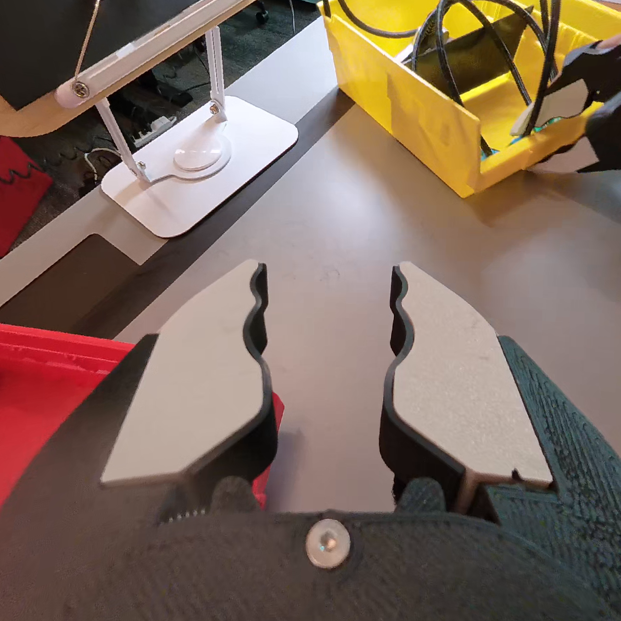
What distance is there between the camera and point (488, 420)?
0.071m

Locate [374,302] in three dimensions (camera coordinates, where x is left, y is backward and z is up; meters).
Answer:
(-0.064, -0.347, 0.009)

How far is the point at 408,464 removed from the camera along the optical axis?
73 millimetres

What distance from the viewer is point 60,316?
397 millimetres

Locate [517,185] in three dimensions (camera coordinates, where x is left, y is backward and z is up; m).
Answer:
(-0.229, -0.382, 0.138)

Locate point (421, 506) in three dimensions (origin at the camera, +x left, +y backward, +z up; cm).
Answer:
(-1.8, -5.8, -3.0)

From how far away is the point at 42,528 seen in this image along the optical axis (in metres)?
0.059

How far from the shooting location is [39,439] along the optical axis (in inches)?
13.21

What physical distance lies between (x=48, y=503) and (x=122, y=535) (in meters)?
0.014

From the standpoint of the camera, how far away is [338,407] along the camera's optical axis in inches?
12.16

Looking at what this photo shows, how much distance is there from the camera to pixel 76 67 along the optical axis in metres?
0.292

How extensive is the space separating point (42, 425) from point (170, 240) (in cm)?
21.0

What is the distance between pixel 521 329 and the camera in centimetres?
31.2

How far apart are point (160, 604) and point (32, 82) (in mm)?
364

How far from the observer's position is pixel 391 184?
1.345ft
